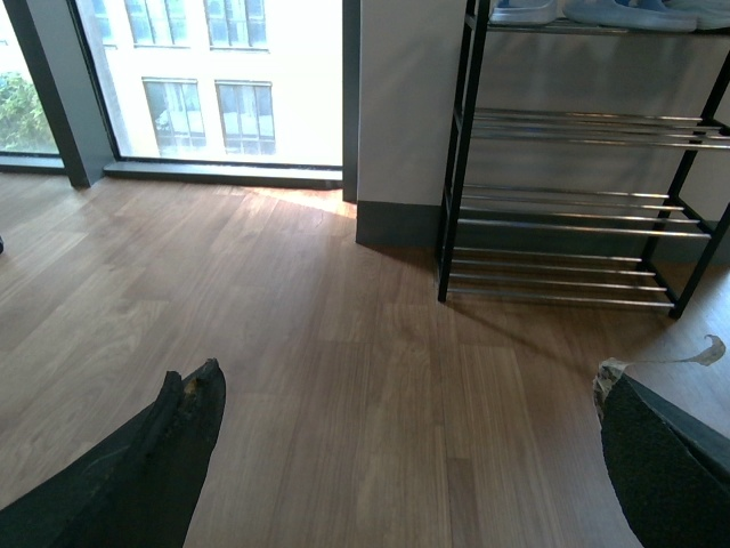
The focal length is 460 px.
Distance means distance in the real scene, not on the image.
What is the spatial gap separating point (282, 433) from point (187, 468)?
64.5 cm

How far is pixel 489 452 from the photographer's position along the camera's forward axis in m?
0.660

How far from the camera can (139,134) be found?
1633mm

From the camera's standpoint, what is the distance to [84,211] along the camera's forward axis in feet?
4.427

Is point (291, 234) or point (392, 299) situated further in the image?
point (291, 234)

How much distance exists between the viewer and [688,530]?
0.072 m

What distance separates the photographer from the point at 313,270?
105.9 centimetres

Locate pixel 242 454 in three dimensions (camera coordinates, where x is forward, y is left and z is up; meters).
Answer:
(0.657, 0.177, -0.253)

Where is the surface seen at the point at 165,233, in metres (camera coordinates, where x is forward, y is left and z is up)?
(1.224, 0.536, 0.126)

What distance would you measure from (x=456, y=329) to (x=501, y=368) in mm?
119

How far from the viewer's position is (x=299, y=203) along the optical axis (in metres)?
1.380

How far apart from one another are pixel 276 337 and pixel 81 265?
1.925ft

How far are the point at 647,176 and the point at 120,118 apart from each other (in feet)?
5.463

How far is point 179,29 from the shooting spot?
4.765 feet

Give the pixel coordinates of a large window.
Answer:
(207, 80)

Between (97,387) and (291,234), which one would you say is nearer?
(97,387)

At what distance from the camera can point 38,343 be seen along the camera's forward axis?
0.853 meters

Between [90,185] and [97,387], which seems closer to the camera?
[97,387]

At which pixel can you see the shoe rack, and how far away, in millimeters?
[456, 171], 867 millimeters
